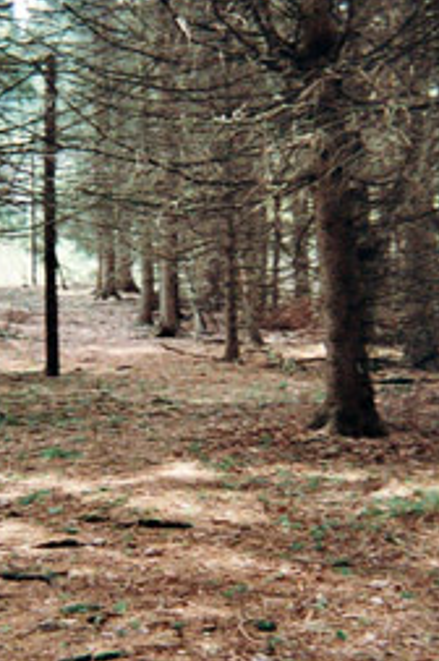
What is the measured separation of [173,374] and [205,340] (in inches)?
239

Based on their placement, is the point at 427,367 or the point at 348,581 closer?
the point at 348,581

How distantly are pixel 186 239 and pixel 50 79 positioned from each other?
21.8ft

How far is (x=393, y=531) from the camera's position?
6.06 meters

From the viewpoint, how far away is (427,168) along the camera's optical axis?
886 centimetres

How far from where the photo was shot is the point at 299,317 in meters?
23.0

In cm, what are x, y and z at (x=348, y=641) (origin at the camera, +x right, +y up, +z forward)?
(68, -166, 432)

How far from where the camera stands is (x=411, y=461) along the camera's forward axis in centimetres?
824

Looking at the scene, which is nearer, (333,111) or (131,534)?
(131,534)

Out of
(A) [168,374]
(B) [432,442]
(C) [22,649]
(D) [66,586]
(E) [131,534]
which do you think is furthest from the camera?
(A) [168,374]

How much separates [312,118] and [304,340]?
14228 millimetres

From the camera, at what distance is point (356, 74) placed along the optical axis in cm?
695

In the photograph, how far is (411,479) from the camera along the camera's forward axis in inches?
296

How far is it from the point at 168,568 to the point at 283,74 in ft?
17.0

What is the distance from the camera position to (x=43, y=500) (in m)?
6.56

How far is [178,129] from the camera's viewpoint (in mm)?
12776

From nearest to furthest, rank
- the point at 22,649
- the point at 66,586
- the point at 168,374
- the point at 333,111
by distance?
the point at 22,649 < the point at 66,586 < the point at 333,111 < the point at 168,374

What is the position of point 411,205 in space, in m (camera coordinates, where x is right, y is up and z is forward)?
(2.61, 1.73, 11.23)

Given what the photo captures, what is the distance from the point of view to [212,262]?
18617 millimetres

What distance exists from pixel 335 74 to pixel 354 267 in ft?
8.18

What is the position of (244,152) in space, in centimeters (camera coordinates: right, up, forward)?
(25, 197, 882)

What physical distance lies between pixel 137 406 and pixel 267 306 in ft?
33.1
